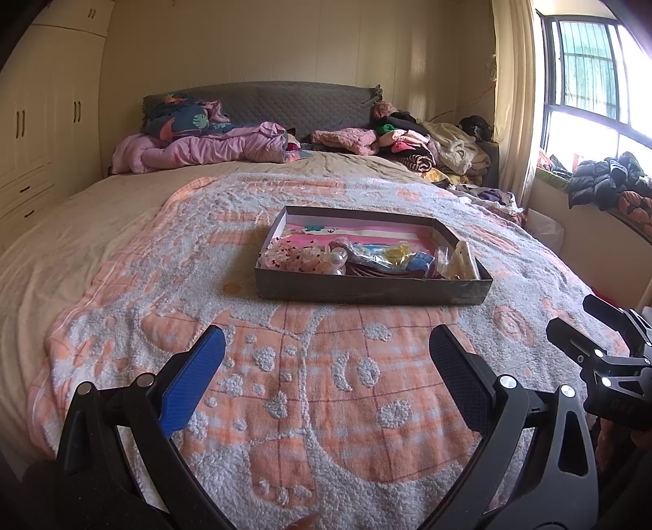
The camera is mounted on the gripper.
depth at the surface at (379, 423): 16.0cm
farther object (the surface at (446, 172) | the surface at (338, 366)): the surface at (446, 172)
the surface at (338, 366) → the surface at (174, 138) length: 148.2cm
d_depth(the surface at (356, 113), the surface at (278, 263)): 157.6cm
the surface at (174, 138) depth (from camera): 111.7cm
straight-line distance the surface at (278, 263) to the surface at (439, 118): 252.0cm
